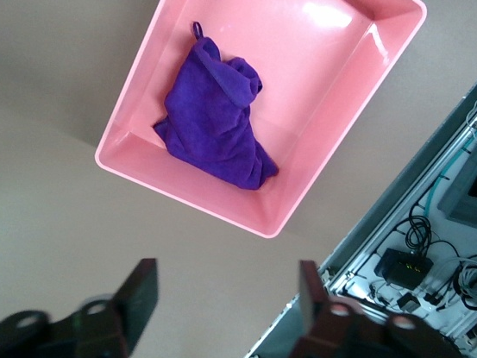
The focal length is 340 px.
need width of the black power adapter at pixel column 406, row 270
0.151 metres, roughly.
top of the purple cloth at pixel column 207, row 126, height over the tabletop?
It reaches 0.068 metres.
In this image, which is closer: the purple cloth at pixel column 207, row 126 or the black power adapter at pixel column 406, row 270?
The purple cloth is nearer the lens.
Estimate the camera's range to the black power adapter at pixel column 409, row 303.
It's 1.573 metres away.
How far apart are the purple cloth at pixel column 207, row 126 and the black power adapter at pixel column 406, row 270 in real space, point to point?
The distance is about 1.354 metres.
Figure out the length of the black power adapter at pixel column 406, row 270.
close to 0.211 metres
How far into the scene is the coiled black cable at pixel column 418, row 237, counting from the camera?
1.431 metres or so.
